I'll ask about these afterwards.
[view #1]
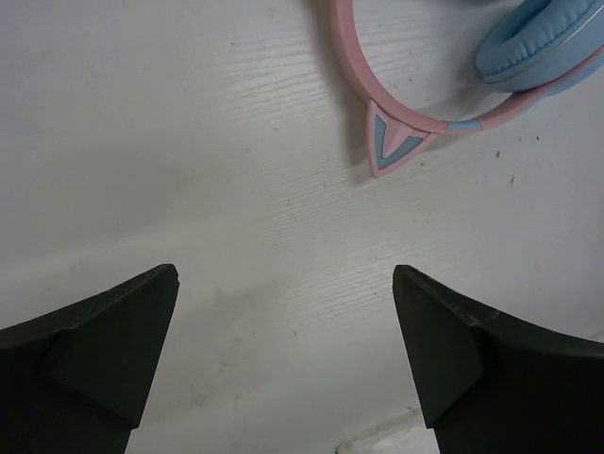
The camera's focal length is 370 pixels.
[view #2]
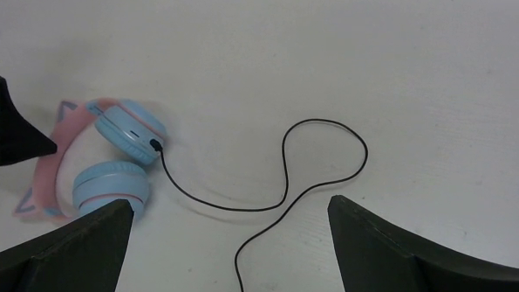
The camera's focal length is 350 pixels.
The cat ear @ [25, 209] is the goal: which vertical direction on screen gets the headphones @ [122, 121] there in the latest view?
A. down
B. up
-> A.
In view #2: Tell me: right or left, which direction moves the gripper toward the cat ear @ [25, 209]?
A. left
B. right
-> A.
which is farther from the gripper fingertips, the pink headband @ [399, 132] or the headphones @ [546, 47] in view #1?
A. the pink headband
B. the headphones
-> B.
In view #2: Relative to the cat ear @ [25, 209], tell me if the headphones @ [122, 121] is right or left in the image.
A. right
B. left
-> A.
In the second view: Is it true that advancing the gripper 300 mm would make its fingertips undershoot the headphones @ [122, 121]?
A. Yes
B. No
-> B.
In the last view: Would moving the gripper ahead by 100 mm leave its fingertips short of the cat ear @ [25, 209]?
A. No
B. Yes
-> B.
